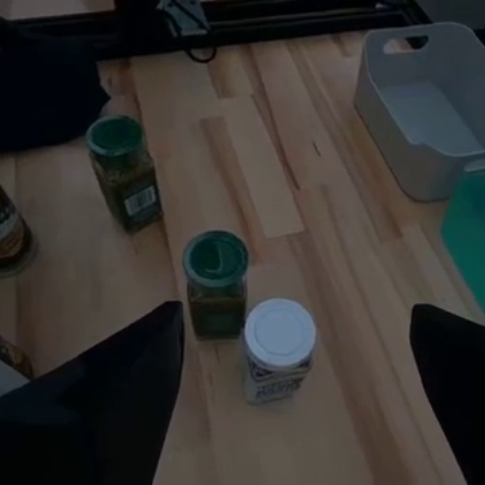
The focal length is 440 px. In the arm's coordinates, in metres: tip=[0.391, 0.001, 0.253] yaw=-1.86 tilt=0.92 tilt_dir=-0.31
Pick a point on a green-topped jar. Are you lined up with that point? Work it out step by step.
Green-topped jar: at (216, 251)
Spot straight below the gripper: (265, 454)
Gap right in the picture: about -0.038 m
Gap up in the picture: about 0.114 m
Picture right, in the arm's axes = (cos(yaw), sin(yaw)) = (cos(-1.86), sin(-1.86)) = (-0.285, -0.958)
Picture up, in the arm's axes = (-sin(yaw), cos(yaw)) = (0.958, -0.285)
Move = gap right * picture right + gap up * picture up = -0.038 * (-0.285, -0.958) + 0.114 * (0.958, -0.285) = (0.120, 0.004) m
Target = tip + move = (0.391, 0.001) + (0.120, 0.004) = (0.511, 0.005) m
Distance to move = sqrt(0.120^2 + 0.004^2) = 0.120 m
Lined up (within 0.02 m)? 0.120 >= 0.02, so no
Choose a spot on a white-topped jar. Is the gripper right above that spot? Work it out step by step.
White-topped jar: at (279, 336)
Spot straight below the gripper: (265, 454)
Gap right in the picture: about 0.005 m
Gap up in the picture: about 0.055 m
Picture right, in the arm's axes = (cos(yaw), sin(yaw)) = (cos(-1.86), sin(-1.86)) = (-0.285, -0.958)
Picture up, in the arm's axes = (-sin(yaw), cos(yaw)) = (0.958, -0.285)
Move = gap right * picture right + gap up * picture up = 0.005 * (-0.285, -0.958) + 0.055 * (0.958, -0.285) = (0.051, -0.020) m
Target = tip + move = (0.391, 0.001) + (0.051, -0.020) = (0.442, -0.019) m
Distance to move = sqrt(0.051^2 + (-0.020)^2) = 0.055 m
Lined up (within 0.02 m)? 0.055 >= 0.02, so no
